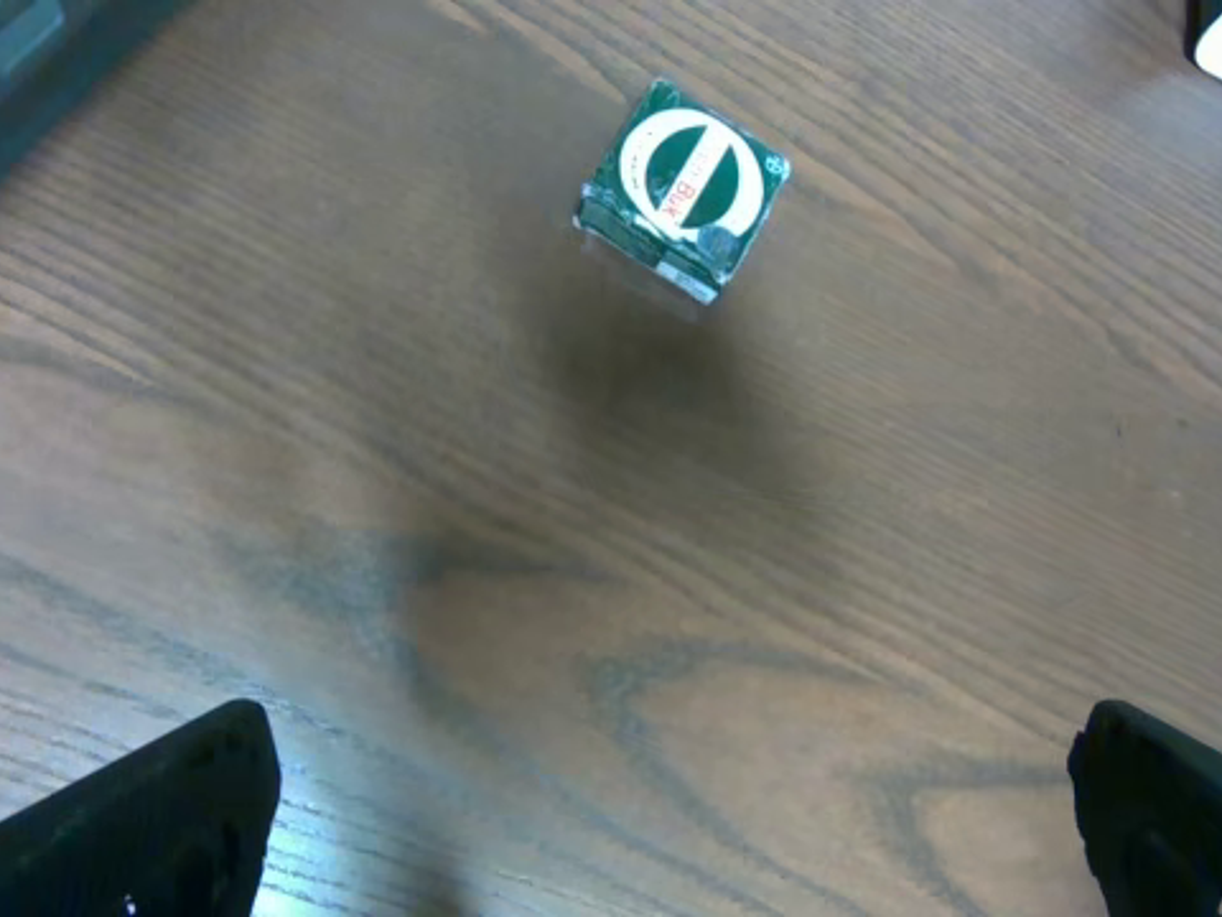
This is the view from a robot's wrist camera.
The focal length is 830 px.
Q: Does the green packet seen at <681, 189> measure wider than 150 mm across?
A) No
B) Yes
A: A
